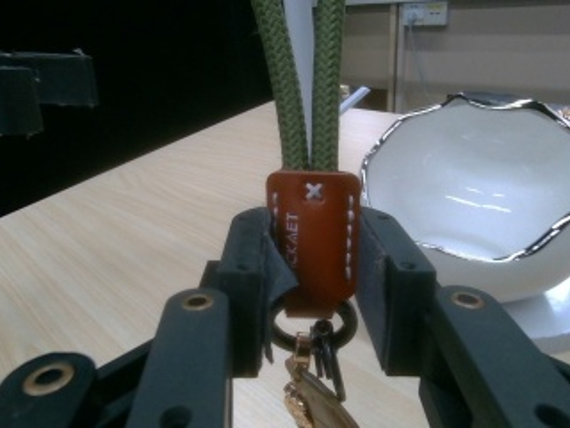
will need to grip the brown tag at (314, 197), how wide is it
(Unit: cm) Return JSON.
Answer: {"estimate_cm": 1.8}
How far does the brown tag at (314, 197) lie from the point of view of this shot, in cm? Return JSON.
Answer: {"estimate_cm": 7.8}
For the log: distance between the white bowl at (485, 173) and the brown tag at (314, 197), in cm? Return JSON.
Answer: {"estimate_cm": 23.8}
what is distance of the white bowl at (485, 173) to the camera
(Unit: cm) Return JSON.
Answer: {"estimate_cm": 27.0}
